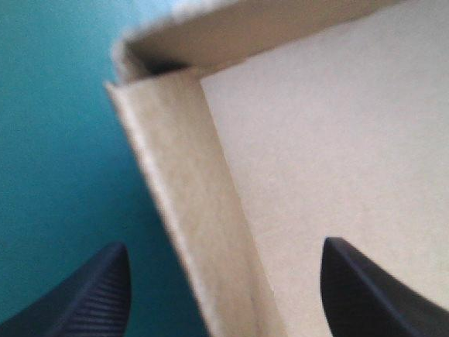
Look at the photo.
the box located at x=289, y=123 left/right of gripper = right
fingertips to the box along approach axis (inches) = 3
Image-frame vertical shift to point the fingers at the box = up
